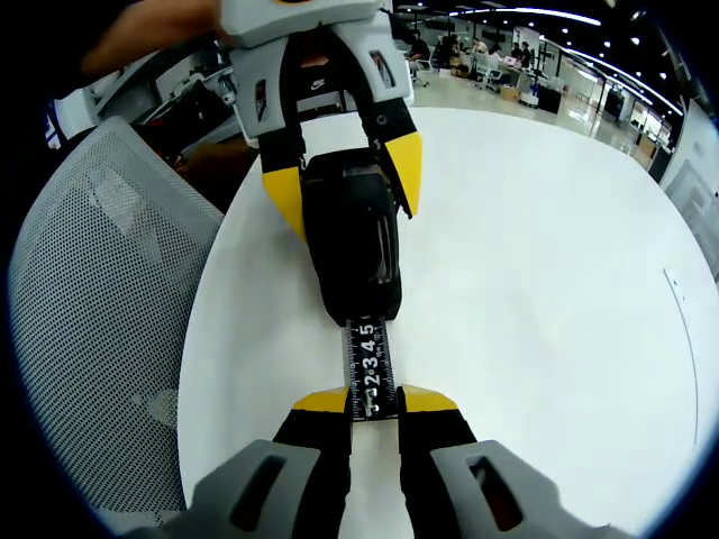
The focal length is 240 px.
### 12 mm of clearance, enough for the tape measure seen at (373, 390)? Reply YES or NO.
NO

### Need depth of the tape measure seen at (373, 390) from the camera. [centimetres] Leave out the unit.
11.5

